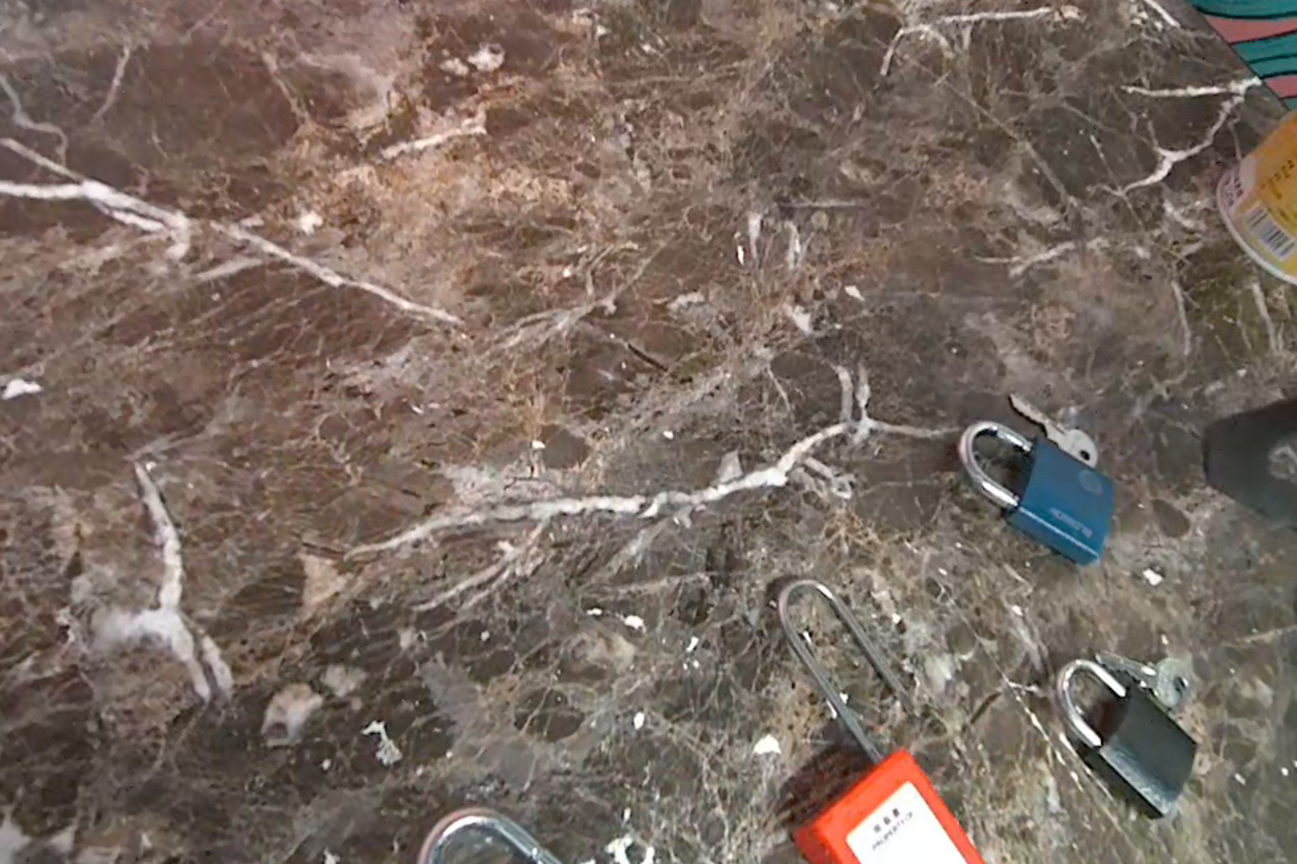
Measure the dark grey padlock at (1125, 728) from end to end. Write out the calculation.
Physical size ~ 4.8 cm
Edge pixels: (1118, 656), (1133, 797)
Size in pixels = sqrt((1133 - 1118)**2 + (797 - 656)**2) = 142 px
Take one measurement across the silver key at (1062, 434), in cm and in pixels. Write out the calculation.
Physical size ~ 4.1 cm
Edge pixels: (1010, 402), (1097, 456)
Size in pixels = sqrt((1097 - 1010)**2 + (456 - 402)**2) = 102 px
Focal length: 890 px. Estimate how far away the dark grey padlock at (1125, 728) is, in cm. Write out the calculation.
Distance = focal length * physical size / size in pixels = 890 * 4.8 / 142 = 30.1 cm
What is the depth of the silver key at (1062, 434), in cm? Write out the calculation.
Distance = focal length * physical size / size in pixels = 890 * 4.1 / 102 = 35.8 cm
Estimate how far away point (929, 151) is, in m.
0.423
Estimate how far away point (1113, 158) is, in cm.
46.3
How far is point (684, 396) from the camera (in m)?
0.324
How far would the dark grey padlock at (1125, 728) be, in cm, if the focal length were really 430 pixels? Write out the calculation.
Distance = focal length * physical size / size in pixels = 430 * 4.8 / 142 = 14.5 cm
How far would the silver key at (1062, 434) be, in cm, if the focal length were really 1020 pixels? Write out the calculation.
Distance = focal length * physical size / size in pixels = 1020 * 4.1 / 102 = 41.0 cm
